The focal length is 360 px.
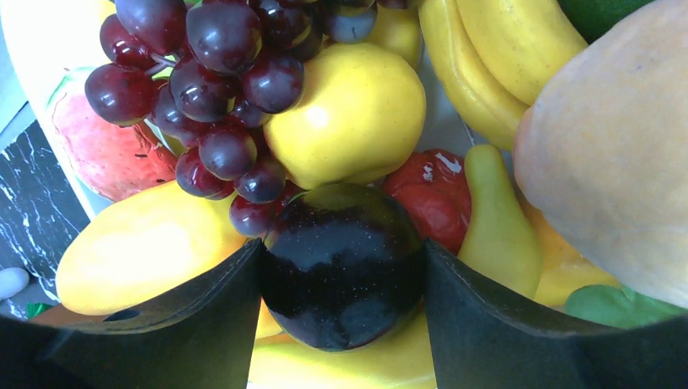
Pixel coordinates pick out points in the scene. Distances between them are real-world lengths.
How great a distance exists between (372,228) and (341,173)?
0.101 feet

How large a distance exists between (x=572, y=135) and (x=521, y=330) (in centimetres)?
4.7

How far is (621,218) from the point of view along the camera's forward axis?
0.247ft

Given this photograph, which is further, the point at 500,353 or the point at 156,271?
the point at 156,271

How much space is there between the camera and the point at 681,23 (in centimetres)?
7.2

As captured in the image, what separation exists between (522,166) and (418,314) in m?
0.073

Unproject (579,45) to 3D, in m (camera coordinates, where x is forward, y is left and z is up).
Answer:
(0.112, -0.074, 0.047)

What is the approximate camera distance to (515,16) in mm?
108

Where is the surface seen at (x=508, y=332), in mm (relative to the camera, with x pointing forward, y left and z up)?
(67, -31, -26)

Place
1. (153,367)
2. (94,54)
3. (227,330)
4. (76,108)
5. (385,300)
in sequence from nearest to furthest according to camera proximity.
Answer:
(153,367) < (227,330) < (385,300) < (76,108) < (94,54)

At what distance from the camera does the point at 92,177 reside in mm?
209

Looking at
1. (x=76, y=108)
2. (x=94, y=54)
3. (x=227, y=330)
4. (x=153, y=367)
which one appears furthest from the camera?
(x=94, y=54)

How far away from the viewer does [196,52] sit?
98mm

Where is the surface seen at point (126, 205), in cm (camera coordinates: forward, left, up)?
(19.1, 11.4, -0.6)

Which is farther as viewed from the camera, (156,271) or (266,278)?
(156,271)

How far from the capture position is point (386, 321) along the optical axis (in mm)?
125

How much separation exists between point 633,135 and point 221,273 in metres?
0.104

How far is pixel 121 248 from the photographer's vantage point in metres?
0.181

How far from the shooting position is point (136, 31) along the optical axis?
0.366 feet

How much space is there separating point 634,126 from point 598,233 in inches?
1.01

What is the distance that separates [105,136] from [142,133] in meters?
0.017

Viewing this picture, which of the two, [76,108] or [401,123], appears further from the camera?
[76,108]

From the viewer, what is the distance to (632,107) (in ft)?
0.235
